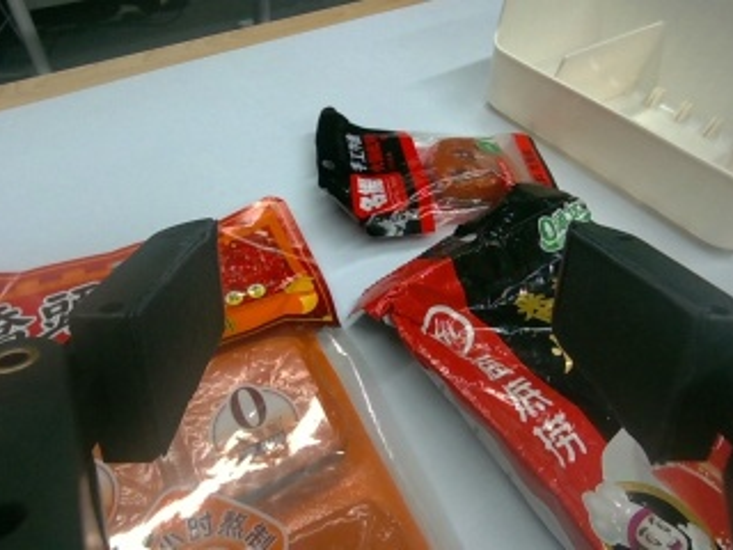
The actual distance between pixel 324,443 and pixel 493,221 is close to 15 cm.
Pixel 493,221 lies at roughly 27 cm from the camera.
Relative to pixel 324,443, pixel 459,85 is further back by 23 cm.
